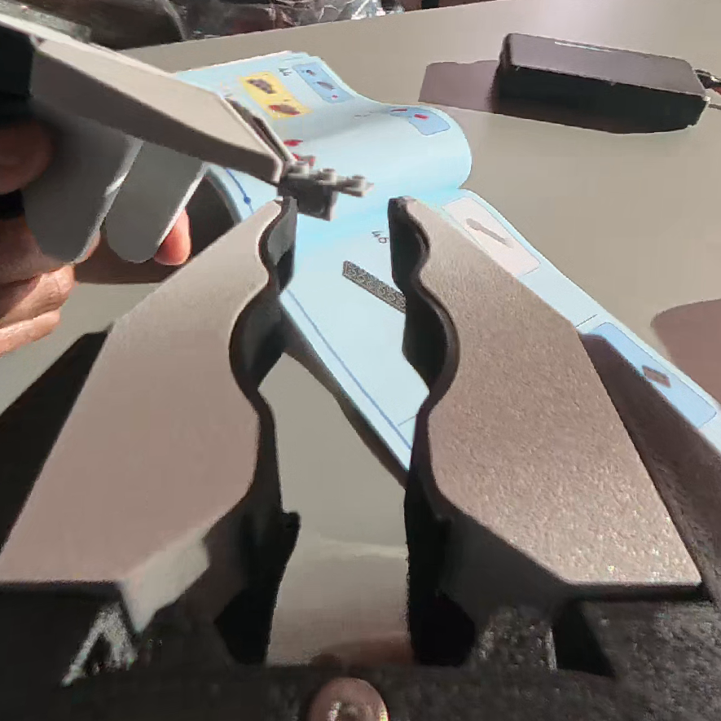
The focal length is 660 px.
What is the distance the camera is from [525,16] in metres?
0.502

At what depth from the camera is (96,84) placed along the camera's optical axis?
0.485 ft

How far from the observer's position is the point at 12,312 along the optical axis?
0.219 meters

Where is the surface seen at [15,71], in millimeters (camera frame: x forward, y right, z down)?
(150, -85, -72)

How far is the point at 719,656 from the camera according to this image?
6.4 centimetres

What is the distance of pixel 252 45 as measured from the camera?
0.424m

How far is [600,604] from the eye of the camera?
68mm

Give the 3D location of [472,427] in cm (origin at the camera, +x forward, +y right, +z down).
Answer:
(8.4, 1.4, 0.7)

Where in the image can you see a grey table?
(626, 30)

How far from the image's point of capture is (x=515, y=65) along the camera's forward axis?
1.302ft

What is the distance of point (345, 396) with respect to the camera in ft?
0.829
